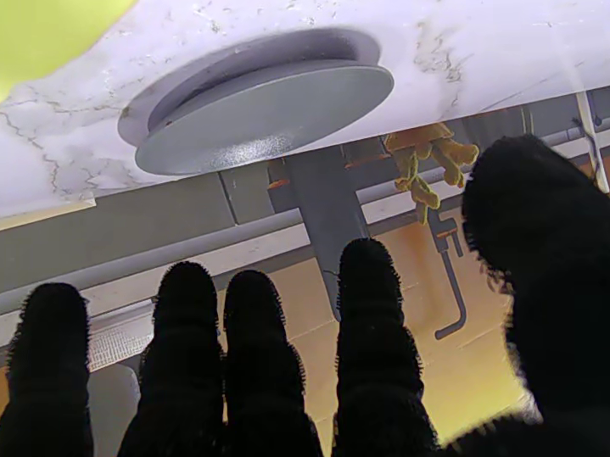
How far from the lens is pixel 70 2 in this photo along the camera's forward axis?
4.44 inches

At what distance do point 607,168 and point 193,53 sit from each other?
2.688ft

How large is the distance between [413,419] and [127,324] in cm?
39.5

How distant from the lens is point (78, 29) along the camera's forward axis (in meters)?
0.12

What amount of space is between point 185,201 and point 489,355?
468mm

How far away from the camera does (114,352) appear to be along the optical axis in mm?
433

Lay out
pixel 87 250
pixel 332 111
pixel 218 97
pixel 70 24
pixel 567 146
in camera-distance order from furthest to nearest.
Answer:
pixel 567 146 → pixel 87 250 → pixel 332 111 → pixel 218 97 → pixel 70 24

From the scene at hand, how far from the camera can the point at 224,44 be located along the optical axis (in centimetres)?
22.3

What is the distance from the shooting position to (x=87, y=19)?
12.0cm

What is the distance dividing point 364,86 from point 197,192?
0.26m

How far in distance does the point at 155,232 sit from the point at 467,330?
43.9 cm

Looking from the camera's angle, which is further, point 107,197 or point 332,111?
point 107,197

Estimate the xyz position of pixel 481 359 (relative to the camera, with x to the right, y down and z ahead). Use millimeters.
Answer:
(238, 181, 660)

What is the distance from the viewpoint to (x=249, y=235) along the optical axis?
0.53 m

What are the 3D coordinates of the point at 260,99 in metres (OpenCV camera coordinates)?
(-0.027, -0.075, 0.274)

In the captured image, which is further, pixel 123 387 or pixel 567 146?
pixel 567 146

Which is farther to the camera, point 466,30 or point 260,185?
point 260,185

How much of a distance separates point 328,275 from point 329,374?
117 mm

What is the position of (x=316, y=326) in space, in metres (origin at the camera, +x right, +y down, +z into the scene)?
(0.012, 0.116, 0.550)

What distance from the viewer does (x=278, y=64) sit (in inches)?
10.34

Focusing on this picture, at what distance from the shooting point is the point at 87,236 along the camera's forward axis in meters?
0.44

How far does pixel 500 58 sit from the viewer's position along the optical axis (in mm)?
403

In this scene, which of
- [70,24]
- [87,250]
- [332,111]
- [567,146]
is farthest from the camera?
[567,146]
